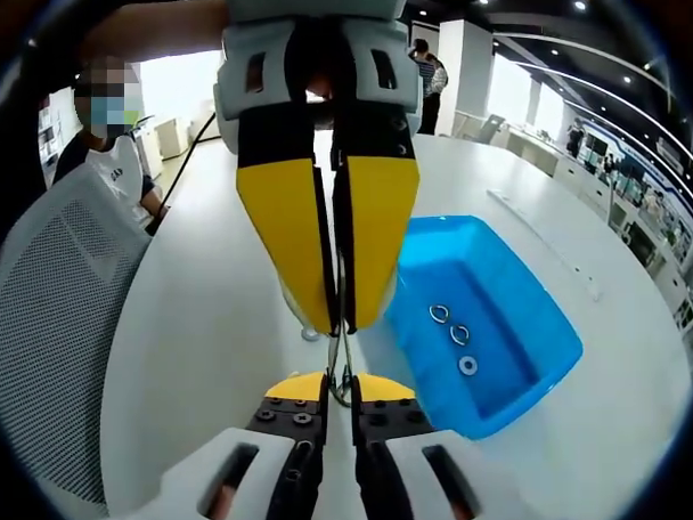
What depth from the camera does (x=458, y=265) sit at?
23.0 centimetres

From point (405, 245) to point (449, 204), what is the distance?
0.186 m

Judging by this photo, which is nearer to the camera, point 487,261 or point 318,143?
point 487,261

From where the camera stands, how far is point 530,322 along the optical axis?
152 millimetres

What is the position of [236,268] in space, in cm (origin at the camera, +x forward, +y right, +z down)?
(21.7, -10.7, 0.8)

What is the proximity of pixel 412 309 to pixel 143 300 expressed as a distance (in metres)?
0.245

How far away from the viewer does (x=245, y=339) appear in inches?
6.38

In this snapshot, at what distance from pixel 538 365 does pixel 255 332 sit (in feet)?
0.757

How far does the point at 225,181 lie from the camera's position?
14.65 inches

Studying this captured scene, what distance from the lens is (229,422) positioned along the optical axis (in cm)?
11.4

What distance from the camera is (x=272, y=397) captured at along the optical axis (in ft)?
0.256

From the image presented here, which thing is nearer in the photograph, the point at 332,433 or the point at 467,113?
the point at 332,433

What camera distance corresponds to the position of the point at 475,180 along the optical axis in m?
0.439

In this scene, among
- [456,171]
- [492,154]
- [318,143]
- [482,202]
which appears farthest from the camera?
[492,154]

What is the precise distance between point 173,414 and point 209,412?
3.0 cm

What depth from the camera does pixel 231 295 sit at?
19.2 cm

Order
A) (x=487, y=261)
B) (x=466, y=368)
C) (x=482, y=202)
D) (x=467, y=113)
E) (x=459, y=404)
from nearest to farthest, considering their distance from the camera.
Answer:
1. (x=459, y=404)
2. (x=466, y=368)
3. (x=487, y=261)
4. (x=482, y=202)
5. (x=467, y=113)

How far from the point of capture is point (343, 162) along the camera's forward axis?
0.205 feet

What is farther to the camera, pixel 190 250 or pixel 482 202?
pixel 482 202

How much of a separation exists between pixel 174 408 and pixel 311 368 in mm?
107

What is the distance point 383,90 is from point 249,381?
0.174 metres

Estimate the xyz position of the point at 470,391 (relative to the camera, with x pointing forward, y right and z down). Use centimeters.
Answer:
(13.5, 8.8, 9.2)

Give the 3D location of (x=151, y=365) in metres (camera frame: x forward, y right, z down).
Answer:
(0.130, -0.155, 0.082)
